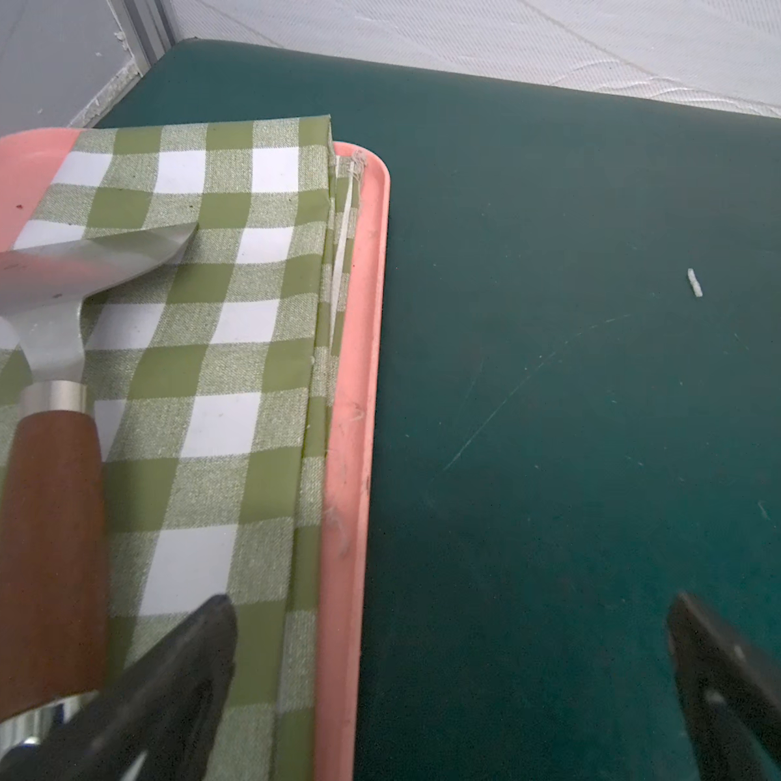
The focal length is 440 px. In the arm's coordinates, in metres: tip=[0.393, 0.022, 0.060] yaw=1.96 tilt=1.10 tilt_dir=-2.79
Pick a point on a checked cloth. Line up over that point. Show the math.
Checked cloth: pixel (213, 337)
Where the gripper would land: (443, 653)
Error right in the image ≈ -0.094 m
Error up in the image ≈ 0.101 m
Image right, in the arm's axes = (cos(yaw), sin(yaw)) = (cos(1.96), sin(1.96)) = (-0.379, 0.925)
Image up, in the arm's axes = (-sin(yaw), cos(yaw)) = (-0.925, -0.379)
Move = error right × image right + error up × image up = -0.094 × (-0.379, 0.925) + 0.101 × (-0.925, -0.379) = (-0.058, -0.125) m
New position = tip + move = (0.393, 0.022) + (-0.058, -0.125) = (0.335, -0.103) m
Distance to move = √((-0.058)² + (-0.125)²) = 0.138 m
Lined up to begin with (within 0.02 m)? 0.138 ≥ 0.02, so no
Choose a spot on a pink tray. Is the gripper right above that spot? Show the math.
Pink tray: pixel (369, 337)
Where the gripper would land: (443, 653)
Error right in the image ≈ -0.033 m
Error up in the image ≈ 0.107 m
Image right, in the arm's axes = (cos(yaw), sin(yaw)) = (cos(1.96), sin(1.96)) = (-0.379, 0.925)
Image up, in the arm's axes = (-sin(yaw), cos(yaw)) = (-0.925, -0.379)
Move = error right × image right + error up × image up = -0.033 × (-0.379, 0.925) + 0.107 × (-0.925, -0.379) = (-0.086, -0.071) m
New position = tip + move = (0.393, 0.022) + (-0.086, -0.071) = (0.307, -0.049) m
Distance to move = √((-0.086)² + (-0.071)²) = 0.112 m
Lined up (within 0.02 m)? 0.112 ≥ 0.02, so no
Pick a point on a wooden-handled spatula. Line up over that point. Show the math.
Wooden-handled spatula: pixel (51, 540)
Where the gripper would land: (443, 653)
Error right in the image ≈ -0.112 m
Error up in the image ≈ 0.023 m
Image right, in the arm's axes = (cos(yaw), sin(yaw)) = (cos(1.96), sin(1.96)) = (-0.379, 0.925)
Image up, in the arm's axes = (-sin(yaw), cos(yaw)) = (-0.925, -0.379)
Move = error right × image right + error up × image up = -0.112 × (-0.379, 0.925) + 0.023 × (-0.925, -0.379) = (0.021, -0.112) m
New position = tip + move = (0.393, 0.022) + (0.021, -0.112) = (0.414, -0.090) m
Distance to move = √(0.021² + (-0.112)²) = 0.114 m
Lined up to begin with (within 0.02 m)? 0.114 ≥ 0.02, so no
